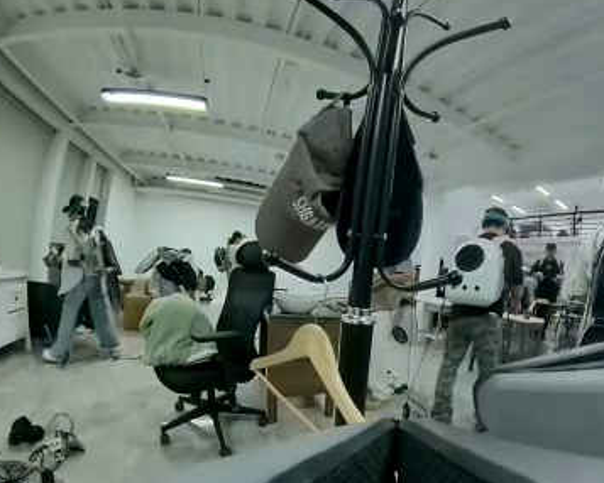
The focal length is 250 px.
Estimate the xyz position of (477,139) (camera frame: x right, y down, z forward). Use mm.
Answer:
(1896, -1298, 2464)

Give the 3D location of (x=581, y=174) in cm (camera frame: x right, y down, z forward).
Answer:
(369.6, -123.1, 223.0)

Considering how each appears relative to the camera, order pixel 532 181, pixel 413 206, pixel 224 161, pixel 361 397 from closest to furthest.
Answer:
pixel 361 397, pixel 413 206, pixel 532 181, pixel 224 161

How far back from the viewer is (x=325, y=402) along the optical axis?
1.638 m

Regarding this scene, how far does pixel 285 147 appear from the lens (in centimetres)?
412.9

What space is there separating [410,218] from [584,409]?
0.404 meters

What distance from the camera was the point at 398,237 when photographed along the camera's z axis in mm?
418

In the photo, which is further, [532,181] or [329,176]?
[532,181]

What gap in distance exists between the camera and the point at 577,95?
1362 millimetres

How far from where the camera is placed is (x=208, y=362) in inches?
56.18

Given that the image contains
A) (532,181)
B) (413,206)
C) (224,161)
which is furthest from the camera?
(224,161)

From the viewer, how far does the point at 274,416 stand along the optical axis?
1.542m

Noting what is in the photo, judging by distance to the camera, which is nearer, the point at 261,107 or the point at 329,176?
the point at 329,176

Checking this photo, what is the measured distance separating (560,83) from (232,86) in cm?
334.3

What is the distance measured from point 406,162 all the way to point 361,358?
1.108 ft

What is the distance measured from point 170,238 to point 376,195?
5830 millimetres

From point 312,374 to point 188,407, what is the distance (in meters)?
0.955

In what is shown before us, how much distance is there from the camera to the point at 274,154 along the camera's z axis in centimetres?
465.3

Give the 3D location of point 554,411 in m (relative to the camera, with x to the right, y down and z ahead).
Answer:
(0.075, 0.051, 0.041)

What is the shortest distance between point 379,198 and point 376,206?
0.047ft

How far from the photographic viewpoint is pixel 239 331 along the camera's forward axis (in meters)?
1.523

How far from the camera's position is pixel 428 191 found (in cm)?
419.6

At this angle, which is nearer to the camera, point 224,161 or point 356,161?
point 356,161
